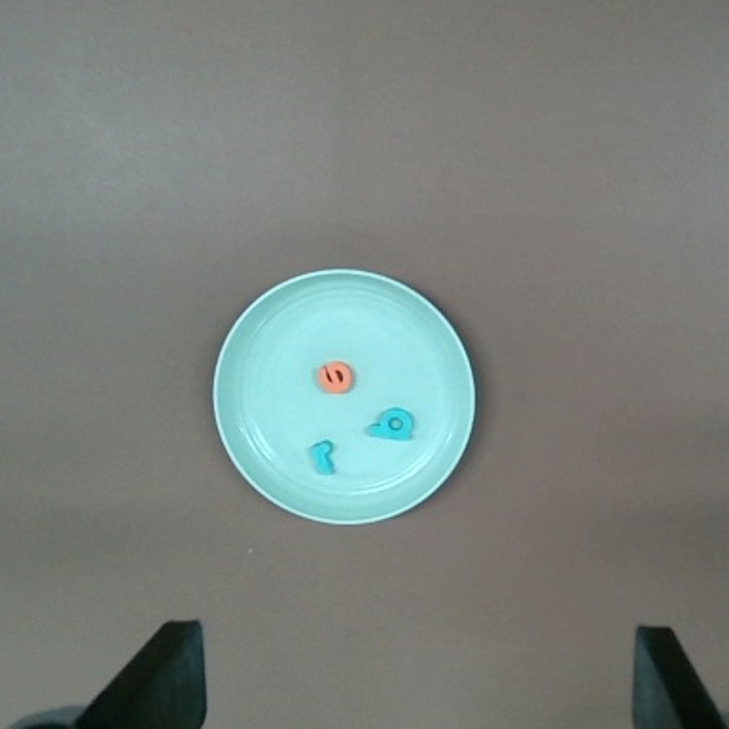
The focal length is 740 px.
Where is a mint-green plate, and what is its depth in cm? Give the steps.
Position in the image: (264, 440)
Edges: (213, 396), (476, 396)
Apparent size = 476 - 213 = 263 px
Actual size ≈ 20.1 cm
Distance from the camera = focal length × actual size / apparent size = 740 × 20.1 / 263 = 56.6 cm
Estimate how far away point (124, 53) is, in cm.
53.9
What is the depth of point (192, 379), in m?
0.58
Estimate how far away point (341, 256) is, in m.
0.57
